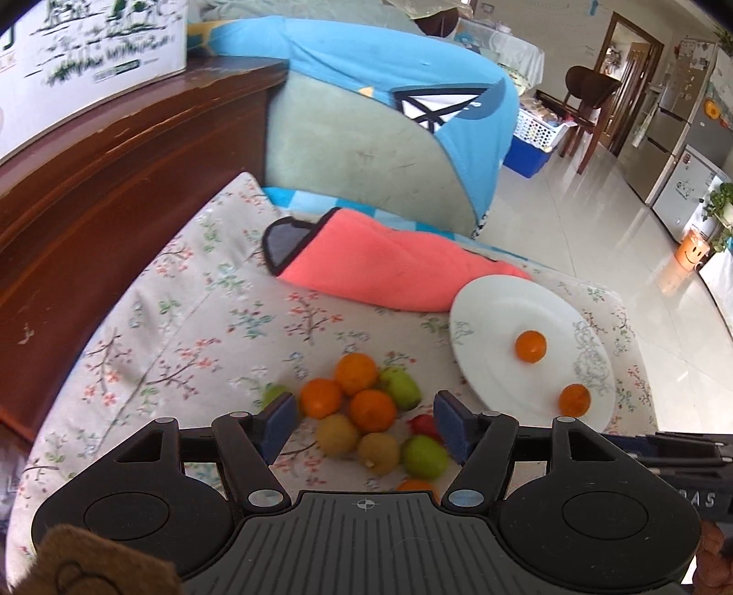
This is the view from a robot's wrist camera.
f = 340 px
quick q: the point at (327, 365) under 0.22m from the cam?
no
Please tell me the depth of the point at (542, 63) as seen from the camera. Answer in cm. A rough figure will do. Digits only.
163
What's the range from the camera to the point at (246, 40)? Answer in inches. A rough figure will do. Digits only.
13
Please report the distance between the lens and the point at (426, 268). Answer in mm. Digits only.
342
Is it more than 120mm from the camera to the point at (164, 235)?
yes
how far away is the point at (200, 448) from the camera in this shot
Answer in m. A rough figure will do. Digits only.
0.08
